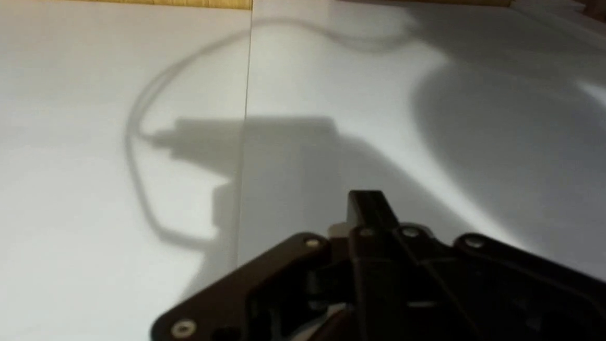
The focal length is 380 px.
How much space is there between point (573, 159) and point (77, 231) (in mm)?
506

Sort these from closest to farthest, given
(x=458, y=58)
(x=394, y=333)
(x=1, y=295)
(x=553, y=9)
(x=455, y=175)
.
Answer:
(x=394, y=333) < (x=1, y=295) < (x=455, y=175) < (x=458, y=58) < (x=553, y=9)

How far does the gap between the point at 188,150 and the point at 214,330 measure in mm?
352

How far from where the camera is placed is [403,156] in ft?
1.36

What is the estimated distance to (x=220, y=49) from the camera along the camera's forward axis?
69.5cm

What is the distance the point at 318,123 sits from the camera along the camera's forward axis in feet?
1.52

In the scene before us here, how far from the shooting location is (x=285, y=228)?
314 mm

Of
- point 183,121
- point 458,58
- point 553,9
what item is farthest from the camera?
point 553,9

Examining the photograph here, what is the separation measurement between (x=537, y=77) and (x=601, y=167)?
267 millimetres

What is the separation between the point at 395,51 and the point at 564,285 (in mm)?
655

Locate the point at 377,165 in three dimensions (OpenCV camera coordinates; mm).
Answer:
(77, -5, 400)

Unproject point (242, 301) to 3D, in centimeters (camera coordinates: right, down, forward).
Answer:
(-1.5, 3.2, 9.3)

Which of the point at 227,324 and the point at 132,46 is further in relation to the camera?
the point at 132,46

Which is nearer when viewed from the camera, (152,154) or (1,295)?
(1,295)

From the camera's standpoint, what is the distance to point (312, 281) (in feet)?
0.39

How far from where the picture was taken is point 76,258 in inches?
11.26

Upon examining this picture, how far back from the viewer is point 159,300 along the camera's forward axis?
10.29 inches

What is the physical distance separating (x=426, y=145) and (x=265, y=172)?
0.19 m

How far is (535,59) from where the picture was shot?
0.71 m

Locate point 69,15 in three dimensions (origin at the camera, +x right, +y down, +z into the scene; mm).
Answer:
(-511, -338, 827)

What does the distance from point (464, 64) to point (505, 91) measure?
0.364ft

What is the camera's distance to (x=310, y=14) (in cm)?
85.6

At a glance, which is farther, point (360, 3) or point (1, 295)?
point (360, 3)
